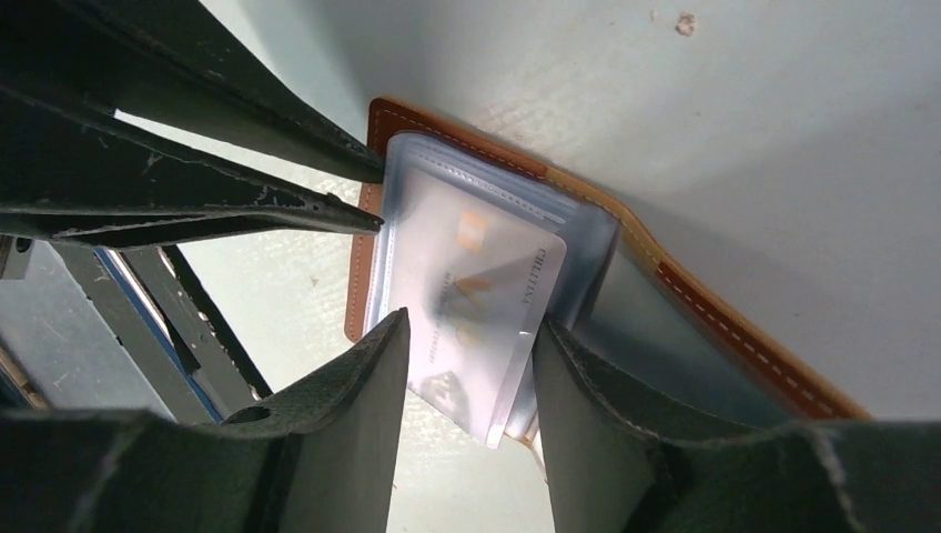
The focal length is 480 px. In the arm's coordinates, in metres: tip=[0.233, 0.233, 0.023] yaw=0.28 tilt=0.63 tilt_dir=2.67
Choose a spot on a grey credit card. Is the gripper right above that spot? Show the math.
Grey credit card: pixel (468, 265)
Going straight down, the gripper lands at: (472, 317)
Error right in the picture ≈ -0.002 m
Error up in the picture ≈ 0.017 m
Picture right, in the arm's axes = (cos(yaw), sin(yaw)) = (cos(0.28), sin(0.28)) = (0.961, 0.276)
Picture up, in the arm's axes = (-sin(yaw), cos(yaw)) = (-0.276, 0.961)
Move = error right * picture right + error up * picture up = -0.002 * (0.961, 0.276) + 0.017 * (-0.276, 0.961) = (-0.007, 0.016) m
Goal = tip + move = (0.233, 0.233) + (-0.007, 0.016) = (0.226, 0.249) m
Length of the move = sqrt((-0.007)^2 + 0.016^2) = 0.017 m
Lined up (within 0.02 m)? 0.017 < 0.02, so yes
